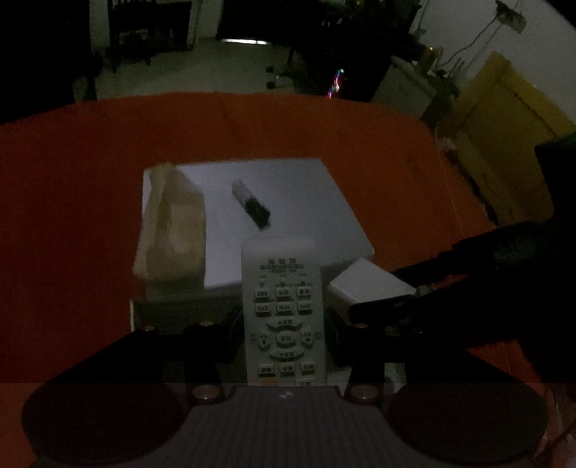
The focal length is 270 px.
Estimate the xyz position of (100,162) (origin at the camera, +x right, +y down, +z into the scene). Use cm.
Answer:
(-37.8, -18.2, 43.8)

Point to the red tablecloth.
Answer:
[72,198]

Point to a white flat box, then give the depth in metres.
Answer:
[288,201], 0.443 metres

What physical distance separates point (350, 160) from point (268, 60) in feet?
6.674

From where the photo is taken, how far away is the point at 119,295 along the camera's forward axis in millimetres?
326

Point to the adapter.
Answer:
[367, 284]

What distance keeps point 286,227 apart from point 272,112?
42.6 cm

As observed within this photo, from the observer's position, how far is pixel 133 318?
204 millimetres

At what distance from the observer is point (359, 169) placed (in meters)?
0.607

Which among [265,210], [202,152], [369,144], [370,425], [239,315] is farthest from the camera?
[369,144]

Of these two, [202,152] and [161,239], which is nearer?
[161,239]

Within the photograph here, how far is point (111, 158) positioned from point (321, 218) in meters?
0.441

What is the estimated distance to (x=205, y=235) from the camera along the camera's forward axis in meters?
0.345

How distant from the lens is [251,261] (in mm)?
148

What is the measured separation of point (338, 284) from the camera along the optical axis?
0.189 m

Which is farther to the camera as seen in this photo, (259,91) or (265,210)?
(259,91)

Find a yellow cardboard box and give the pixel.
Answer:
[504, 136]

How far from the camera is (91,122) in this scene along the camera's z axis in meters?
0.494

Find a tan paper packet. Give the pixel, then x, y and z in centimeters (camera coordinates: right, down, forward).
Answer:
[172, 227], at (-13.6, -2.8, 30.9)

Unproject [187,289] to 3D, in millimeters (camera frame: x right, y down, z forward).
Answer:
(-121, 49, 318)

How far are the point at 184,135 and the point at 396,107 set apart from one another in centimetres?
101.4

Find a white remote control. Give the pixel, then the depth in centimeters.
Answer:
(283, 310), 13.8 centimeters

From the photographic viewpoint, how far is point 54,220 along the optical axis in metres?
0.346
